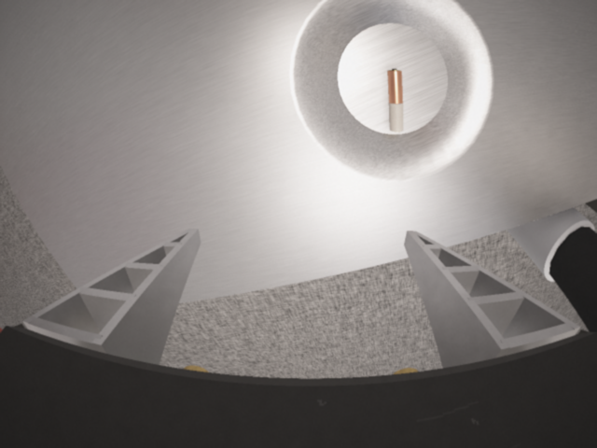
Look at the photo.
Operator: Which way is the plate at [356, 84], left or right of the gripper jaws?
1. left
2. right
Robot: 2
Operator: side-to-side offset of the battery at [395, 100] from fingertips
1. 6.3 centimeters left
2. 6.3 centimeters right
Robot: 2
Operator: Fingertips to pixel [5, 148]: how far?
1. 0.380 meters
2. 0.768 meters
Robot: 1
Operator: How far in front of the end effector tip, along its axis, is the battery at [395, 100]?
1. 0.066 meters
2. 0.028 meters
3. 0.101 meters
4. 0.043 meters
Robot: 3
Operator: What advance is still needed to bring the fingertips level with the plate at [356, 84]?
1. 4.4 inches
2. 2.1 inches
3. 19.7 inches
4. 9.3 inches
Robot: 1
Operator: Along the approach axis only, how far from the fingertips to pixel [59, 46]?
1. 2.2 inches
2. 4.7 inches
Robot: 2
